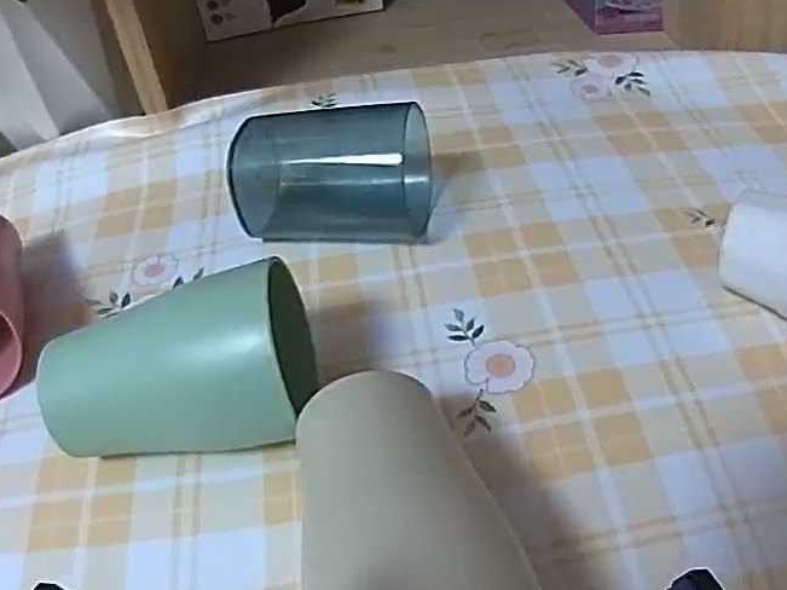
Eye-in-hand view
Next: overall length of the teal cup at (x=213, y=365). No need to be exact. 12cm
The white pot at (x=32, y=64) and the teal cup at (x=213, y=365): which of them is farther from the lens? the white pot
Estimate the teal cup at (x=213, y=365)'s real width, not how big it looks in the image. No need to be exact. 6cm
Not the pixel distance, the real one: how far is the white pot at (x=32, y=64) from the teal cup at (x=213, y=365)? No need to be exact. 34cm
